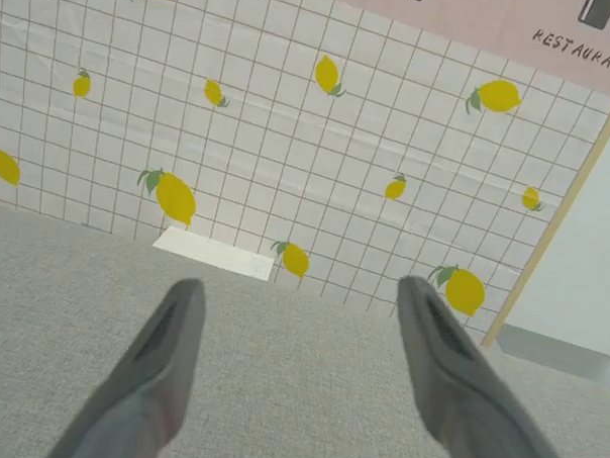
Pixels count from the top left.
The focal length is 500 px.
1. Pixel (348,295) — depth?
~97.9 centimetres
2. Estimate the real-world distance between pixel (563,269) and pixel (384,450).
~96.4 centimetres
3. In terms of depth, which comes first from the camera: pixel (322,18) or pixel (563,269)?
Pixel (322,18)
